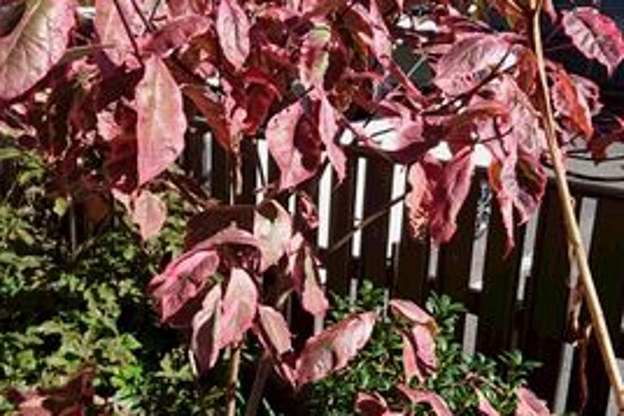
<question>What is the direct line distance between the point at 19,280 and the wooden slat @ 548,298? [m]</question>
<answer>1.19</answer>
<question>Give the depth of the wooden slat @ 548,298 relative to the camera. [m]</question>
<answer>2.34</answer>
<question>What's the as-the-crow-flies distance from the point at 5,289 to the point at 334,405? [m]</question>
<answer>0.78</answer>
